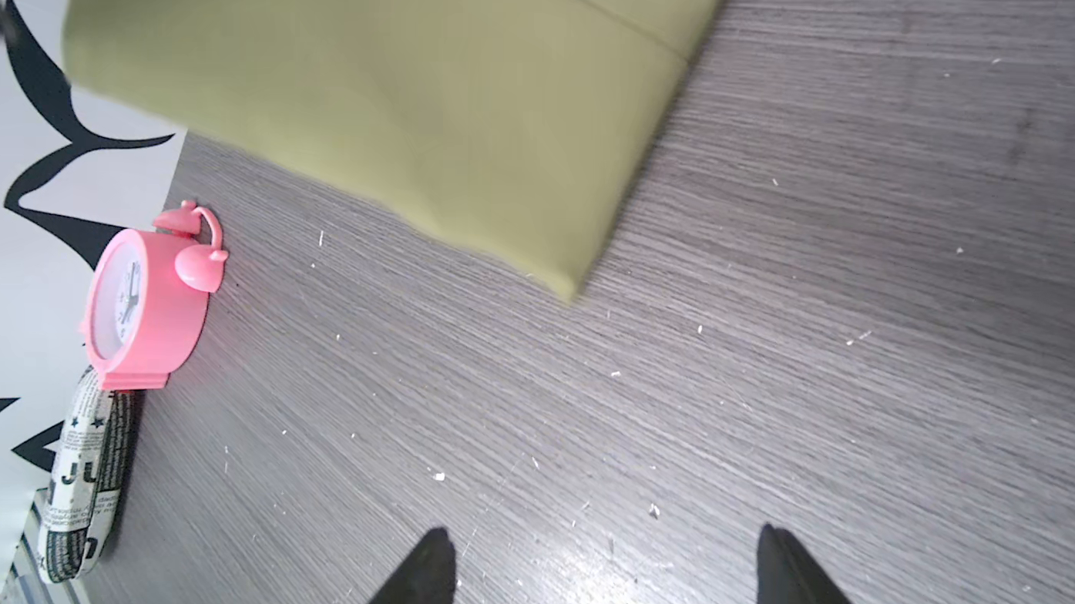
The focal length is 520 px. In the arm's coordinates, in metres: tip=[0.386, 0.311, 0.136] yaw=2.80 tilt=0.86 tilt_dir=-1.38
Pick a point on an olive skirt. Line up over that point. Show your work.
Olive skirt: at (461, 69)
Spot straight below the gripper: (763, 470)
Offset right in the picture ≈ -0.074 m
Offset up in the picture ≈ 0.132 m
Picture right, in the arm's axes = (cos(yaw), sin(yaw)) = (cos(2.80), sin(2.80)) = (-0.942, 0.335)
Picture up, in the arm's axes = (-sin(yaw), cos(yaw)) = (-0.335, -0.942)
Move = offset right · picture right + offset up · picture up = -0.074 · (-0.942, 0.335) + 0.132 · (-0.335, -0.942) = (0.025, -0.149) m
Target = tip + move = (0.386, 0.311) + (0.025, -0.149) = (0.411, 0.162) m
Length of the move = √(0.025² + (-0.149)²) = 0.151 m
Lined up already (within 0.02 m)? 0.151 ≥ 0.02, so no
